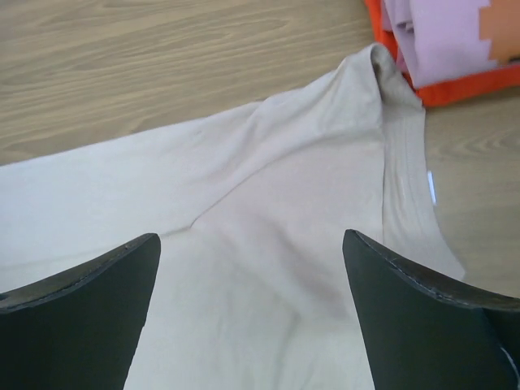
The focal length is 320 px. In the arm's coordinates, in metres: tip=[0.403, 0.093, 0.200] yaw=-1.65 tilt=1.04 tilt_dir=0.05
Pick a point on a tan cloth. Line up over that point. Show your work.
Tan cloth: pixel (252, 190)
Going straight down, the gripper lands at: (296, 241)
Offset right in the image ~ -0.043 m
Offset up in the image ~ 0.054 m
Image right, in the arm's axes = (cos(yaw), sin(yaw)) = (cos(-1.65), sin(-1.65)) = (-0.079, -0.997)
Image up, in the arm's axes = (-sin(yaw), cos(yaw)) = (0.997, -0.079)
Move = offset right * image right + offset up * image up = -0.043 * (-0.079, -0.997) + 0.054 * (0.997, -0.079) = (0.057, 0.039) m
Target = tip + move = (0.403, 0.093) + (0.057, 0.039) = (0.460, 0.132) m
Length of the move = sqrt(0.057**2 + 0.039**2) = 0.069 m
Lined up to begin with (within 0.02 m)? 0.069 >= 0.02, so no
